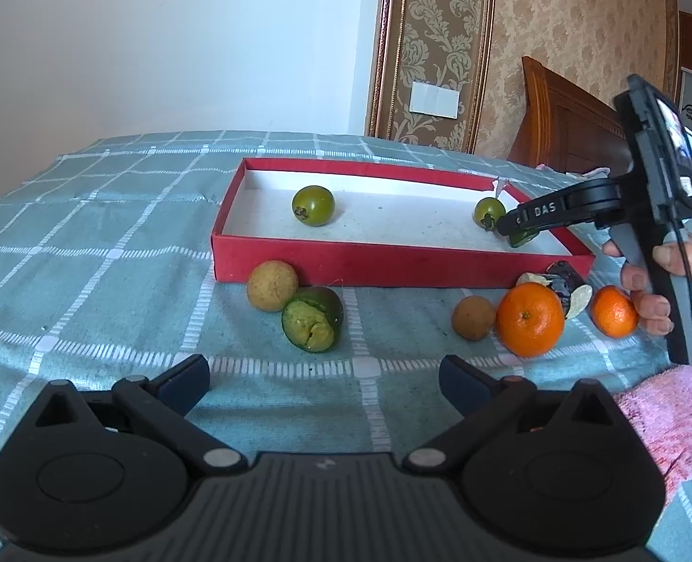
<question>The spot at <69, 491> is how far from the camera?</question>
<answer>about 38 mm</answer>
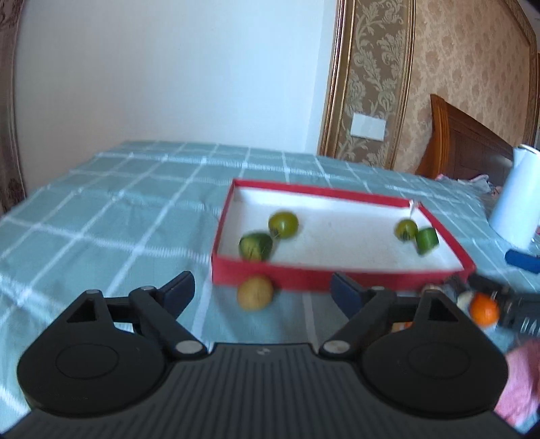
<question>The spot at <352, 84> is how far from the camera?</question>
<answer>about 793 mm</answer>
